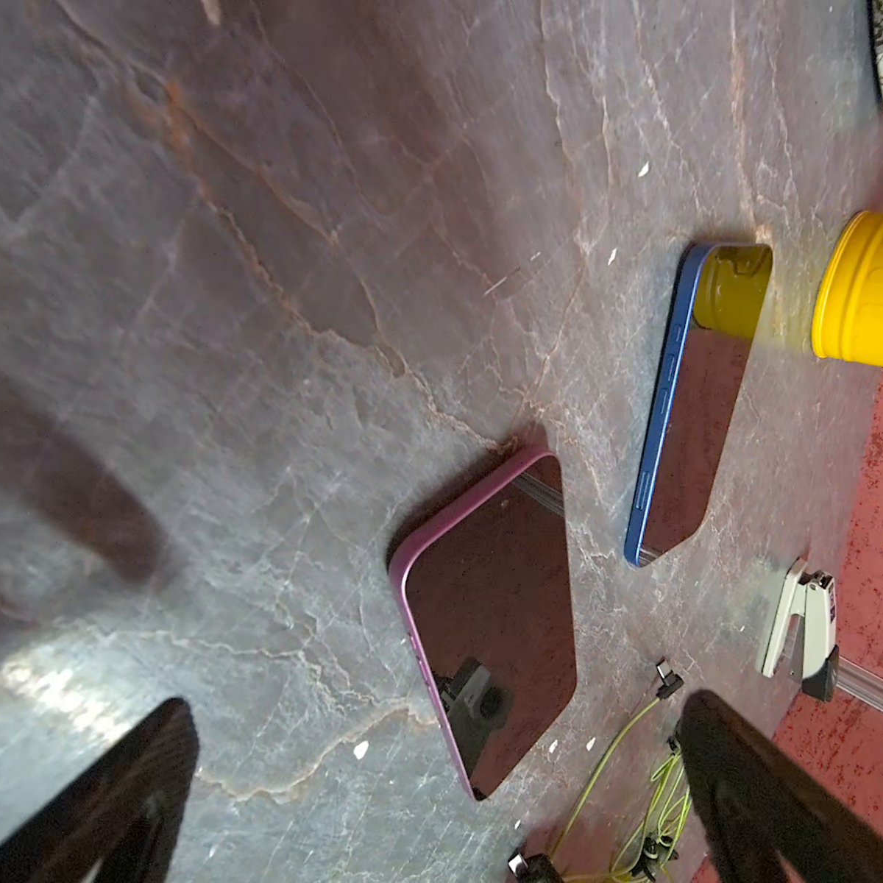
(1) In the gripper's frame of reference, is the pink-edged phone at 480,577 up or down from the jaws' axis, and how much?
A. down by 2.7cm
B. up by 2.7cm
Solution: A. down by 2.7cm
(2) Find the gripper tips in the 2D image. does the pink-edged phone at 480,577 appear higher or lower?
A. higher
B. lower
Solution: A. higher
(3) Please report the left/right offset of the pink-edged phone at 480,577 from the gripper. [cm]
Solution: Right by 1.4cm
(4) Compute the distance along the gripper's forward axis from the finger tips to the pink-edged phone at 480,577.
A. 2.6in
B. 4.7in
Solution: A. 2.6in
